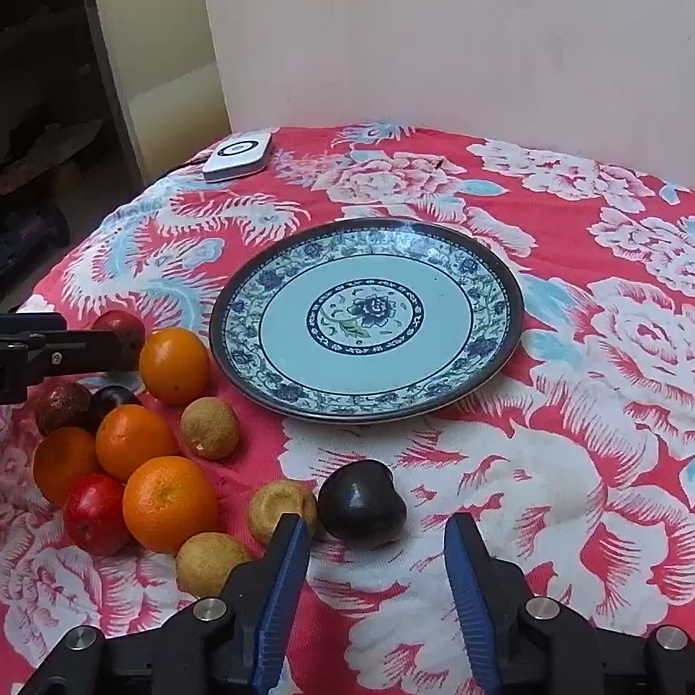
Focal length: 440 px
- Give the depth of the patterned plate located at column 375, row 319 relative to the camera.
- 21 centimeters
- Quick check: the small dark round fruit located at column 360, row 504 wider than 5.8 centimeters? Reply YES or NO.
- NO
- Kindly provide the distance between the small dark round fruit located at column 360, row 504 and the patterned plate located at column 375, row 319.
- 10 centimeters
